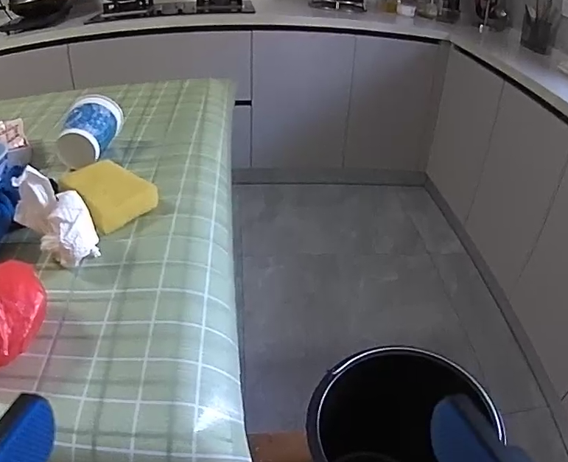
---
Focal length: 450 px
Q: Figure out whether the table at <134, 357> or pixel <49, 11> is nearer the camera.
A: the table at <134, 357>
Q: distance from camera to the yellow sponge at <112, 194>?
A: 37cm
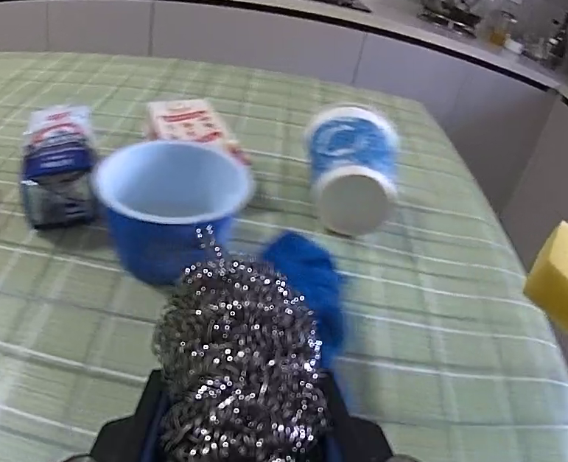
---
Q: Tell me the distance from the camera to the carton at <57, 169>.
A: 23cm
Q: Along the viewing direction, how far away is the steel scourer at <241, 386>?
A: 9cm
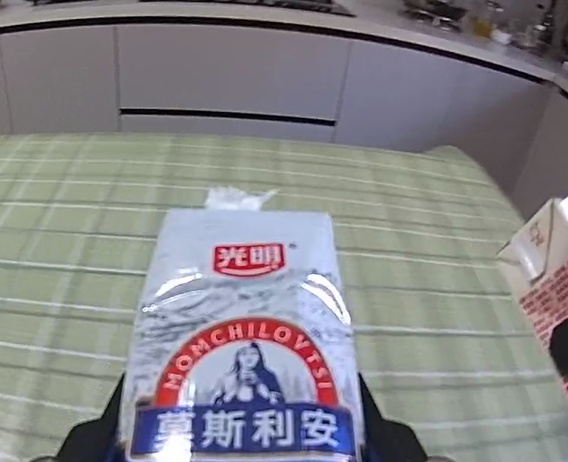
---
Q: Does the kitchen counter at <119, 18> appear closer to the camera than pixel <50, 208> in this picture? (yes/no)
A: no
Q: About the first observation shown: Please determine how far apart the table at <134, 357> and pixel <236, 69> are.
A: 169cm
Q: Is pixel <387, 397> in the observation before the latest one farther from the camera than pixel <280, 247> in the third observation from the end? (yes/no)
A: no
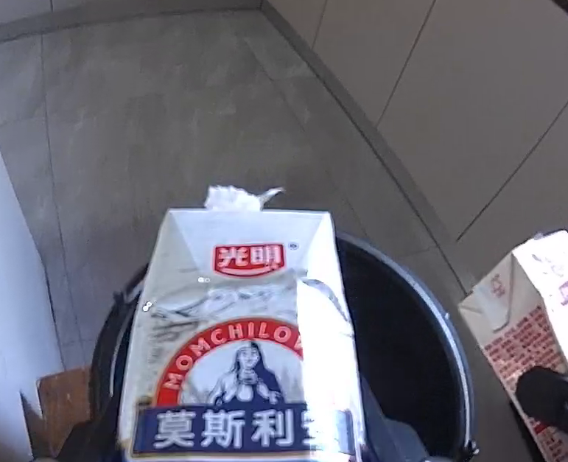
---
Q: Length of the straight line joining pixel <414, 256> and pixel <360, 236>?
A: 17cm
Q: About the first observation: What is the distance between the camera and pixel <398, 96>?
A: 190cm
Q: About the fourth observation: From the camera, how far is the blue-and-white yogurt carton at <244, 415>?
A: 8cm
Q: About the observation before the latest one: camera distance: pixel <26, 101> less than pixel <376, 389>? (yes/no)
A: no
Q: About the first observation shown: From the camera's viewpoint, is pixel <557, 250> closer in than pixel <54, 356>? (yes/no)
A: no
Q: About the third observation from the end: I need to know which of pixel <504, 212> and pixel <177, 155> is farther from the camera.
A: pixel <504, 212>
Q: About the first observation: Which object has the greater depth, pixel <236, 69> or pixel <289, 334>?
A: pixel <236, 69>
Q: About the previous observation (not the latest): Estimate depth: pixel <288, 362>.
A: 9cm
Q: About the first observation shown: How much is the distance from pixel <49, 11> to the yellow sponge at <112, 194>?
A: 192cm
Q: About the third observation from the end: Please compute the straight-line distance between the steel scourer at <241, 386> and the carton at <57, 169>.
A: 20cm
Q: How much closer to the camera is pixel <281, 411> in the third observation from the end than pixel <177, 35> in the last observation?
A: 151cm
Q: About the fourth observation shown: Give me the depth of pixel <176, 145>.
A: 125cm
